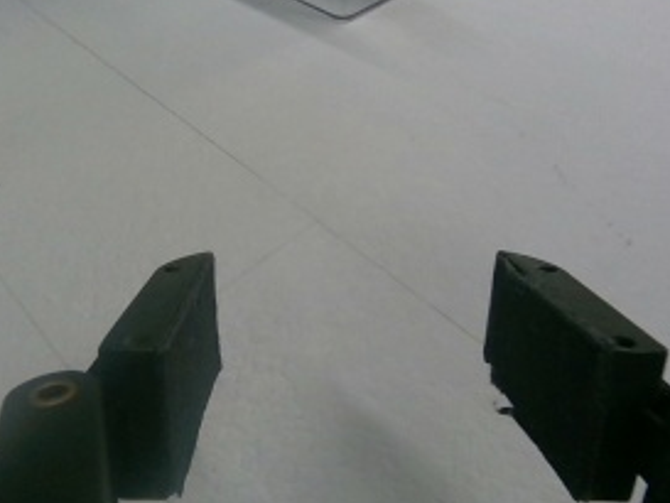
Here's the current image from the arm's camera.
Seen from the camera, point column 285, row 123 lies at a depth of 22.2 centimeters.
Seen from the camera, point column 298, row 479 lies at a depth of 13.3 centimeters.
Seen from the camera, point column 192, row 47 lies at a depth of 25.8 centimeters.
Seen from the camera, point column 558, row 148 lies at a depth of 21.9 centimeters.
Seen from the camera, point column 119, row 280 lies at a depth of 16.8 centimeters.
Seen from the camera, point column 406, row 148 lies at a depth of 21.5 centimeters.
